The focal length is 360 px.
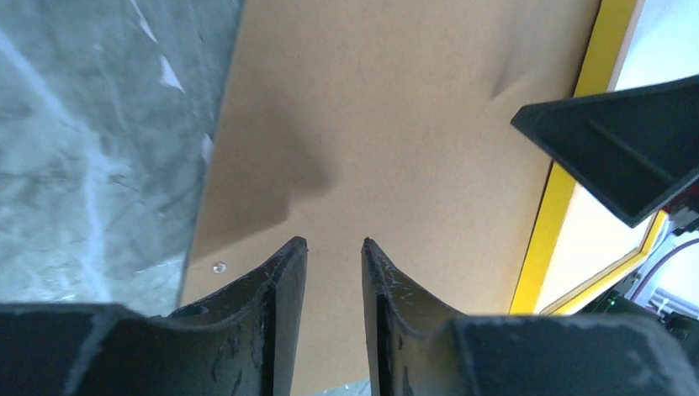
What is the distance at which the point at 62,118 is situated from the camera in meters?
0.108

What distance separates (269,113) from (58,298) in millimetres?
100

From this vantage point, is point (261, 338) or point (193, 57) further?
point (193, 57)

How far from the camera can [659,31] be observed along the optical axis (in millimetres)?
308

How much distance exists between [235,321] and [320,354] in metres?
0.166

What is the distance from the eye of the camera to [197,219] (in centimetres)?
14.3

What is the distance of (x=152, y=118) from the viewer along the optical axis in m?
0.122

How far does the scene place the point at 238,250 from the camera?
15.8cm

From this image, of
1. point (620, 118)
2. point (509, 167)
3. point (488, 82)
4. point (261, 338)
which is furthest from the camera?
point (509, 167)

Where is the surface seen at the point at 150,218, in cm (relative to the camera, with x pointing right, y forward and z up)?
(-7.3, 13.3, -0.7)

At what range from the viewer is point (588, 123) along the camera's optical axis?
17.7 centimetres

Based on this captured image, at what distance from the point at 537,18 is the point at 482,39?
0.049 m

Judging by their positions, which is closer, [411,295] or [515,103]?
[411,295]

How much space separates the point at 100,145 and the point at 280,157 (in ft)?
0.209

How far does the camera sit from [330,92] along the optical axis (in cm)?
15.6

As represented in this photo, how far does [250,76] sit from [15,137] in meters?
0.073

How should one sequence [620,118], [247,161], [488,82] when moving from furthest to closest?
1. [488,82]
2. [620,118]
3. [247,161]

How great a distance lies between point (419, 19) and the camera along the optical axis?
0.552 feet

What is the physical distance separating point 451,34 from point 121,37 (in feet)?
0.476

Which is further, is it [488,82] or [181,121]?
[488,82]

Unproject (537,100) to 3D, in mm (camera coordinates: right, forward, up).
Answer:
(128, 248, 67)

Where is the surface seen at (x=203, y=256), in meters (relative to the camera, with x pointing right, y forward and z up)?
(-0.061, 0.150, -0.024)

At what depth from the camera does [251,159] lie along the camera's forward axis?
146 millimetres
